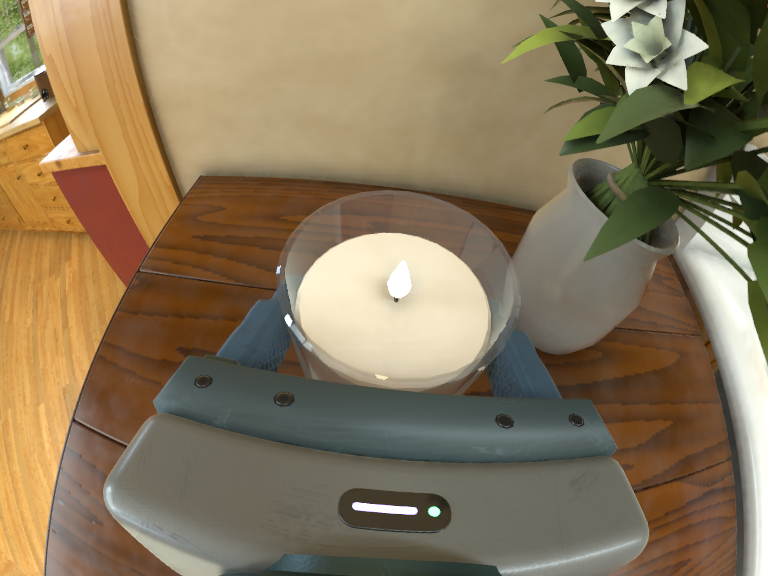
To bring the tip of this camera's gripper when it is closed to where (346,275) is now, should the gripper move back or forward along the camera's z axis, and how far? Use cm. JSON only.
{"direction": "back", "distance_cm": 2.3}

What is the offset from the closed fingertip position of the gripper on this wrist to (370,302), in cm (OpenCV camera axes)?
(-1.0, -0.2, -3.0)

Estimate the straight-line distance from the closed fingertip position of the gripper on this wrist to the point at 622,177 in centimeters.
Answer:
18.8

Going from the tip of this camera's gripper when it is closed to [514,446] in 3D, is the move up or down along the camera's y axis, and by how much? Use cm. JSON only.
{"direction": "down", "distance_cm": 2.6}

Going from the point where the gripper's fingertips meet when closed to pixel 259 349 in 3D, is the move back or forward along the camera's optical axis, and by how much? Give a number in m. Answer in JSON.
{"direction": "back", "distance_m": 0.061}

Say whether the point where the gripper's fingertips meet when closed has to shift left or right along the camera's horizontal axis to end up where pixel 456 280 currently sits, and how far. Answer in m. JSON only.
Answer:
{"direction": "right", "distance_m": 0.028}

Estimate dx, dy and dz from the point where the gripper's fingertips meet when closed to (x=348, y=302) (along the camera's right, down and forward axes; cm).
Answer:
(-1.9, -0.2, -3.1)

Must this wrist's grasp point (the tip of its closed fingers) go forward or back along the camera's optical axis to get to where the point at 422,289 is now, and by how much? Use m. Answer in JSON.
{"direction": "back", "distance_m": 0.024}

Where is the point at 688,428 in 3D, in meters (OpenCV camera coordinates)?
(0.344, 0.159, 0.234)

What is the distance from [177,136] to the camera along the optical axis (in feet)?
1.185

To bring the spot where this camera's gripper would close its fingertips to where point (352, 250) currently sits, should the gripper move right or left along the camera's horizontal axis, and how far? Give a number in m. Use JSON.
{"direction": "left", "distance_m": 0.019}

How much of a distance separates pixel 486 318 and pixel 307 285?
0.076m

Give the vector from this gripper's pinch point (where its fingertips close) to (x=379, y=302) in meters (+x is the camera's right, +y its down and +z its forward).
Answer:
(-0.006, -0.002, -0.030)

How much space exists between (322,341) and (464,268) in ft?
0.236

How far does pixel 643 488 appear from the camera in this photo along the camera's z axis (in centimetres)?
20.4

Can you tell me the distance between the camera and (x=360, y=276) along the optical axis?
0.141m

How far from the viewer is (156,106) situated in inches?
12.59

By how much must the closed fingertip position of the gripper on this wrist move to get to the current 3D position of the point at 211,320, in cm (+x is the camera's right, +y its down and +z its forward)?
(-16.6, 2.2, 11.5)

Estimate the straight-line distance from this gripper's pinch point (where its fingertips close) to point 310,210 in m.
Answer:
0.250

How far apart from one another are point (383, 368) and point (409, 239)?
0.067 m
